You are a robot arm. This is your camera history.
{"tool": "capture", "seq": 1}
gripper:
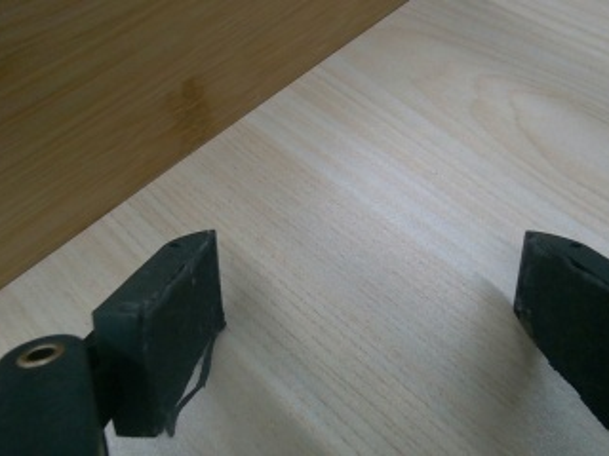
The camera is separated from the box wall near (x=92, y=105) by 3.9 inches.
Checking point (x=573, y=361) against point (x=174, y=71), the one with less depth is point (x=573, y=361).
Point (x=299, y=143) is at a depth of 5.2 inches.
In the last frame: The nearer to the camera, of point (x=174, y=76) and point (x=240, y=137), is point (x=174, y=76).
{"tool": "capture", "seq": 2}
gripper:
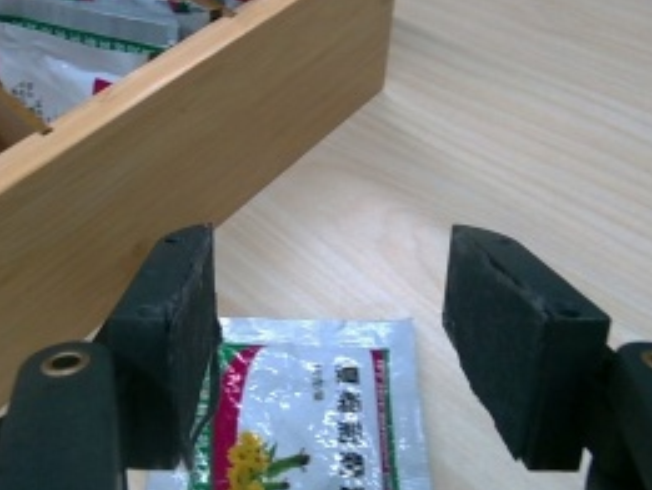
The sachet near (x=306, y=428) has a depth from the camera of 6.3 inches.
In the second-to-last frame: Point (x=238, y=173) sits 5.0 inches from the camera.
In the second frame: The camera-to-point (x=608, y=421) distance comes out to 2.8 inches.
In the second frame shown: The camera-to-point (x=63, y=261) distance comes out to 6.1 inches.
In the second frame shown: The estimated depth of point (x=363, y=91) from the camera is 9.8 inches.
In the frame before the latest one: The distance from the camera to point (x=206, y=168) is 5.0 inches.
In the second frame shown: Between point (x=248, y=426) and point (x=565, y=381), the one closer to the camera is point (x=565, y=381).
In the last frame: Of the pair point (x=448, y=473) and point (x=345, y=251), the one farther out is point (x=345, y=251).
